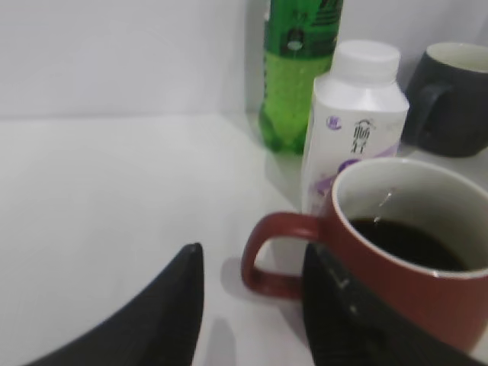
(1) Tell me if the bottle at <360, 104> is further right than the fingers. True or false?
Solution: True
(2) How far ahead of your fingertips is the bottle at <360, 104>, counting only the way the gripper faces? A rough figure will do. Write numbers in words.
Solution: Thirteen centimetres
